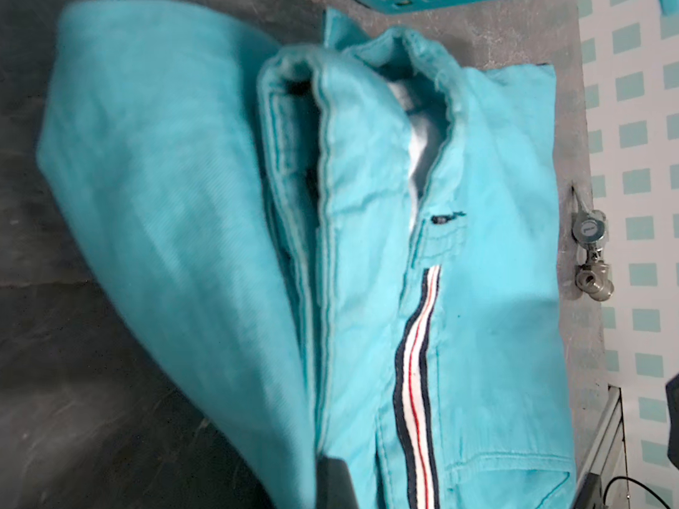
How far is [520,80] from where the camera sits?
0.25 m

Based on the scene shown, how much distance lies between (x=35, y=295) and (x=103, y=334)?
18 mm

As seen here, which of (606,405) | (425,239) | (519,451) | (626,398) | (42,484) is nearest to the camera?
(42,484)

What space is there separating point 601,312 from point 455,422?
50.9 centimetres

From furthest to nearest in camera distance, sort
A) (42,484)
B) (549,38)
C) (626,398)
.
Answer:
(626,398)
(549,38)
(42,484)

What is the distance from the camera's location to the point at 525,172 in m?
0.24

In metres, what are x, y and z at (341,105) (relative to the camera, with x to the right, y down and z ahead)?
(0.000, -0.028, 0.084)

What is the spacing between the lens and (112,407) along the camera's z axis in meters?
0.10

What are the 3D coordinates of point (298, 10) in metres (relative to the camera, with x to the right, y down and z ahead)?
(-0.016, -0.087, 0.158)

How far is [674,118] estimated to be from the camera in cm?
58.0

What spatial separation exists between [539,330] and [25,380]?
0.25 m

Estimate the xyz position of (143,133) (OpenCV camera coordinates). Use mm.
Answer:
(-38, -22, 77)

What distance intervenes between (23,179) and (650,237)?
70.3 centimetres

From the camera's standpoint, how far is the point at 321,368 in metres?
0.09

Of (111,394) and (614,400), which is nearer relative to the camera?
(111,394)

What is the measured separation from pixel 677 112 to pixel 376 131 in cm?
65.1

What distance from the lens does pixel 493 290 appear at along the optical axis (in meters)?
0.21

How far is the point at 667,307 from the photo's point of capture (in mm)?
601

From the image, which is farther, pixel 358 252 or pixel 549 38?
pixel 549 38

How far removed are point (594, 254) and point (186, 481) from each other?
0.50 m

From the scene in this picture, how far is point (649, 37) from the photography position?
0.59 metres

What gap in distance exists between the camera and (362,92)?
0.09 m

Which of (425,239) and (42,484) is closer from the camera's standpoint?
(42,484)
